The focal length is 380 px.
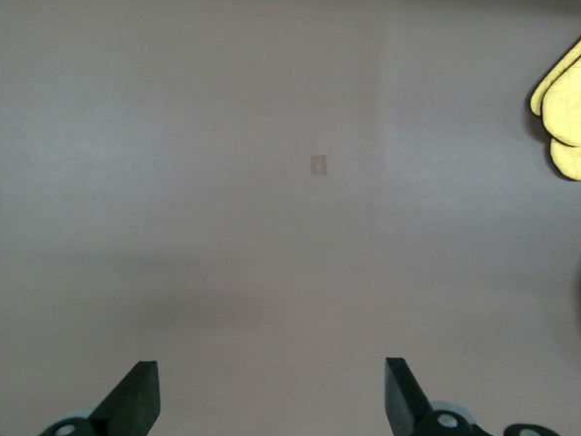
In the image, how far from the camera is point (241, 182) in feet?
1.931

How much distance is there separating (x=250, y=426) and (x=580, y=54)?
75.3cm

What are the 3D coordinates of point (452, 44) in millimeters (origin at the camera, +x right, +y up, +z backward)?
(243, 260, -568)

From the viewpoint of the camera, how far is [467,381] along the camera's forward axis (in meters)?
0.588

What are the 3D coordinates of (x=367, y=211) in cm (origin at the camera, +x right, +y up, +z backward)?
(11.8, 1.0, -58.3)

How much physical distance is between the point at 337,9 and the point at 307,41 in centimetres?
6.6

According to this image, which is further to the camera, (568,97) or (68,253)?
(68,253)

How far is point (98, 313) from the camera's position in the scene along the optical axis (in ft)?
1.986

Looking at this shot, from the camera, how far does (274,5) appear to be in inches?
22.63

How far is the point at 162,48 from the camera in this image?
22.99 inches

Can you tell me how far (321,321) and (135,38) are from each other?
517 mm

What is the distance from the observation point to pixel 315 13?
0.573m

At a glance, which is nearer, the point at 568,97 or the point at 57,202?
the point at 568,97

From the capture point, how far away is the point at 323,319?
0.592 meters

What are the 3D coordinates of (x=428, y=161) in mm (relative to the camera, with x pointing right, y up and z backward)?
(210, 86, -577)

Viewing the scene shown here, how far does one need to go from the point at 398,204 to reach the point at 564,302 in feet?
0.988

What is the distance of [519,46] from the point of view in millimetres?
564

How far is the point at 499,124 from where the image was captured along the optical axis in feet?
1.871

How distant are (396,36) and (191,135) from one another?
1.125 feet

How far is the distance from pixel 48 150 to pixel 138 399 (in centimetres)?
59.1

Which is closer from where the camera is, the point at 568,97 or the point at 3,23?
the point at 568,97
